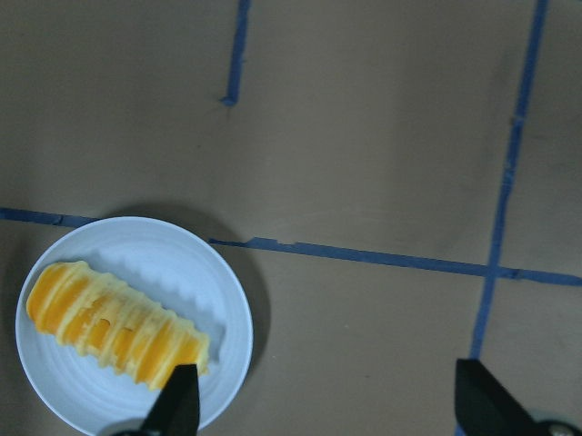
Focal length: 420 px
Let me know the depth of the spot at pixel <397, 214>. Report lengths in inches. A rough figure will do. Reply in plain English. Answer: The camera sees the spot at pixel <397, 214> at a depth of 14in.
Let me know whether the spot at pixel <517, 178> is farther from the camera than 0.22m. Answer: yes
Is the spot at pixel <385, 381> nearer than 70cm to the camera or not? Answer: yes
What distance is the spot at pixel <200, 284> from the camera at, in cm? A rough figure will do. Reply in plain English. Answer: From where the picture was taken, the spot at pixel <200, 284> is about 37cm away.
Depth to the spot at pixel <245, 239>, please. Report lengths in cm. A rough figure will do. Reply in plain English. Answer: From the viewpoint of this photo, the spot at pixel <245, 239> is 37cm away.
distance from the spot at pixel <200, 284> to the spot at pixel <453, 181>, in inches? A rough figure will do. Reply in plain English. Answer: The spot at pixel <453, 181> lies at a distance from the spot at pixel <200, 284> of about 9in.
